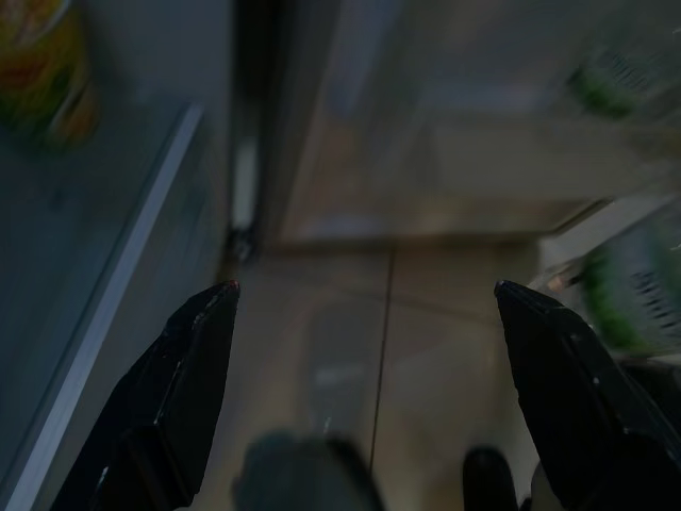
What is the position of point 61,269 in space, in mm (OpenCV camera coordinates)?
(-177, 12, 268)

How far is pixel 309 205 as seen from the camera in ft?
1.549

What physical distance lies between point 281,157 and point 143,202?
0.465 ft

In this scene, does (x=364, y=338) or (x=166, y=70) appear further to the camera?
(x=364, y=338)

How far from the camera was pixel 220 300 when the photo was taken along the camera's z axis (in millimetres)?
98

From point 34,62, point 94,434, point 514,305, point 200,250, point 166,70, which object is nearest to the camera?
point 94,434

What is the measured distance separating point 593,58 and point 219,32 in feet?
0.903

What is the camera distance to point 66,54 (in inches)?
9.55

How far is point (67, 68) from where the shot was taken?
24.7 cm

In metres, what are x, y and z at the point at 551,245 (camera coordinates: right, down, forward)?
(0.400, -0.012, 0.821)

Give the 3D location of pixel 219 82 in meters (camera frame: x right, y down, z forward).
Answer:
(-0.094, -0.129, 0.327)

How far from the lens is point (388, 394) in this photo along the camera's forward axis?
615mm

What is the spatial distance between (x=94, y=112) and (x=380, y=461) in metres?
0.509

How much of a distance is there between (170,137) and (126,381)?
28.8 cm

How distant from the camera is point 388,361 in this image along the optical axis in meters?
0.639

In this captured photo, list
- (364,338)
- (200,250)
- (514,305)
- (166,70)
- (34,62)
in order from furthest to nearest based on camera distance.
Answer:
1. (364,338)
2. (200,250)
3. (166,70)
4. (34,62)
5. (514,305)

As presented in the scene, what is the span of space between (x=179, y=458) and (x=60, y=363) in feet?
0.717

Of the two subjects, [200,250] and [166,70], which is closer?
[166,70]

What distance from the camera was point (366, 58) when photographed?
0.975 feet

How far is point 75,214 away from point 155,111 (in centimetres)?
10.7

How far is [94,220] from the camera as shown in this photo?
0.935ft

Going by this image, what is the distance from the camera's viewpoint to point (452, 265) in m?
0.771

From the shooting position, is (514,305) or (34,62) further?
(34,62)
